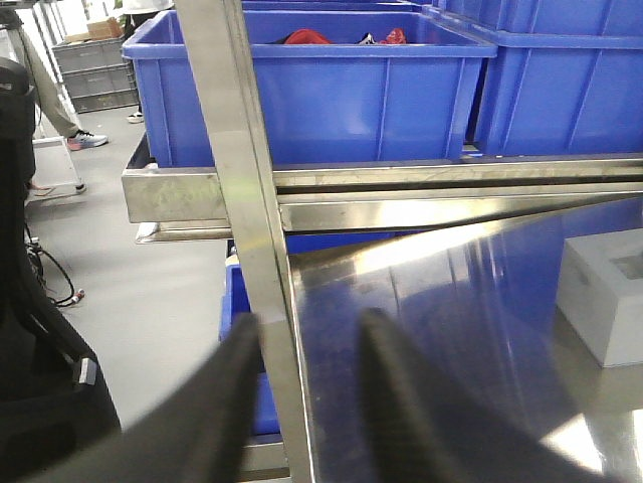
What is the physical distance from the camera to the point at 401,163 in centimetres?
67.3

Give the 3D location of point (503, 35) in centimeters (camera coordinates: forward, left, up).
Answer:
(64.1, -24.6, 23.6)

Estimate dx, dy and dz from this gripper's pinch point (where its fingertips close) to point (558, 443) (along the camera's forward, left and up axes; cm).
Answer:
(25.3, -18.4, -13.7)

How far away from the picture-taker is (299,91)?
643mm

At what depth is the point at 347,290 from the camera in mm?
563

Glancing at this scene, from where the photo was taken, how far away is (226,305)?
1.060 m

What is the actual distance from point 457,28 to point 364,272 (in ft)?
1.402

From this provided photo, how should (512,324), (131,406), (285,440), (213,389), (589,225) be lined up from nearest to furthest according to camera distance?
(213,389) < (512,324) < (589,225) < (285,440) < (131,406)

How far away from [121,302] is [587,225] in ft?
5.775

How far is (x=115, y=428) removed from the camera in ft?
2.761

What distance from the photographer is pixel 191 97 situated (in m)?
0.627

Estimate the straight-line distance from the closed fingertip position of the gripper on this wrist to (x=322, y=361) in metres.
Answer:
0.365

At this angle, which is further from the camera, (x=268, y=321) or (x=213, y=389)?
(x=268, y=321)

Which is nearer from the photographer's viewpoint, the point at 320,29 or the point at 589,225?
the point at 589,225

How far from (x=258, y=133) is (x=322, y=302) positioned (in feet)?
0.668

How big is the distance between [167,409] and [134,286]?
6.947 feet

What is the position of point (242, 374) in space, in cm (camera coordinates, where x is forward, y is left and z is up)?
(8.7, 1.2, -2.7)

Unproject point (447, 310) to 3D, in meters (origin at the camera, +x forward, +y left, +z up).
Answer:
(0.513, -0.140, -0.093)

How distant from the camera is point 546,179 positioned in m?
0.690

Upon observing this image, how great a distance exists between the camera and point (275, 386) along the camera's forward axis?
73.9cm

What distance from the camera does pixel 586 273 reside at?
0.438m

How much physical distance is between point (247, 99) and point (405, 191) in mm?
247

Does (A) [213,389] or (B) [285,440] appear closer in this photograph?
(A) [213,389]

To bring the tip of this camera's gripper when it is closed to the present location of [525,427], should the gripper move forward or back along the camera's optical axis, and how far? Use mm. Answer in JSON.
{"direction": "forward", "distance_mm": 267}

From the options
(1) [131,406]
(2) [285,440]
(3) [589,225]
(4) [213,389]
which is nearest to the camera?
(4) [213,389]

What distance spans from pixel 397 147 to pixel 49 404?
24.86 inches

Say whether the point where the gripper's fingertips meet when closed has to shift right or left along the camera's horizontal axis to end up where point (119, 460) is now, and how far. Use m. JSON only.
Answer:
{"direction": "left", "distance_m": 0.024}
